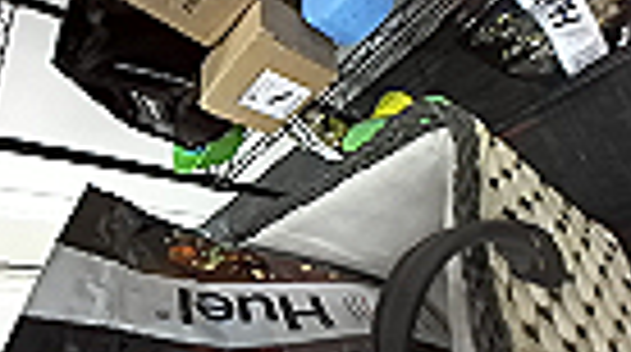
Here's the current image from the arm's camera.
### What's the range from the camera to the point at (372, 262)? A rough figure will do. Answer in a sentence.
The point at (372, 262) appears at a camera distance of 0.27 m.

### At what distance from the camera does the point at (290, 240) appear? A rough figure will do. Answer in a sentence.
In this image, the depth of the point at (290, 240) is roughly 0.28 m.

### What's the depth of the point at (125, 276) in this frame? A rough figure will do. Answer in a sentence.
The photo places the point at (125, 276) at a depth of 0.18 m.

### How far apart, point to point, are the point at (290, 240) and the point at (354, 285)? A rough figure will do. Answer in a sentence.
The estimated distance from the point at (354, 285) to the point at (290, 240) is 0.06 m.

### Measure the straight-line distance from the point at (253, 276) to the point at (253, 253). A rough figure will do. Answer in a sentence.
The point at (253, 276) and the point at (253, 253) are 0.02 m apart.

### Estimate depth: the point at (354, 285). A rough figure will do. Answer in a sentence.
Relative to the camera, the point at (354, 285) sits at a depth of 0.24 m.

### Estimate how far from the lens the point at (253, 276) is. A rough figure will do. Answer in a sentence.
In camera coordinates, the point at (253, 276) has a depth of 0.22 m.

